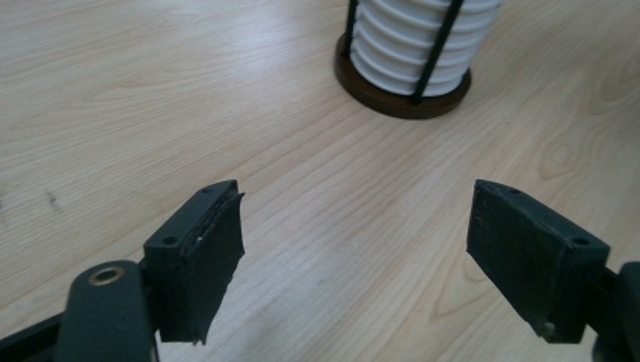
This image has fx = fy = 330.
Query: Is point (159, 150) or is point (53, 26) the farther one from the camera?
(a) point (53, 26) (b) point (159, 150)
Result: (a) point (53, 26)
Query: the depth at point (394, 341)?
(a) 8.3 centimeters (b) 15.0 centimeters (c) 27.1 centimeters
Result: (b) 15.0 centimeters
Query: camera to point (622, 106) distance pls
(a) 108.1 centimeters (b) 53.7 centimeters (c) 217.2 centimeters (d) 26.7 centimeters
Result: (d) 26.7 centimeters
Query: Tell me the distance between the camera and point (304, 64).
(a) 100.3 centimeters (b) 12.8 centimeters (c) 25.5 centimeters (d) 50.5 centimeters
Result: (c) 25.5 centimeters
Query: how far between point (304, 64) and point (394, 341)
(a) 20.1 centimeters (b) 33.2 centimeters (c) 12.2 centimeters (d) 7.4 centimeters
Result: (a) 20.1 centimeters
Query: What depth does the camera see point (574, 296) at?
(a) 9.7 centimeters (b) 6.7 centimeters
Result: (b) 6.7 centimeters
Query: Tell me the distance between point (574, 296) and point (587, 77).
(a) 53.4 centimeters (b) 30.8 centimeters
Result: (b) 30.8 centimeters
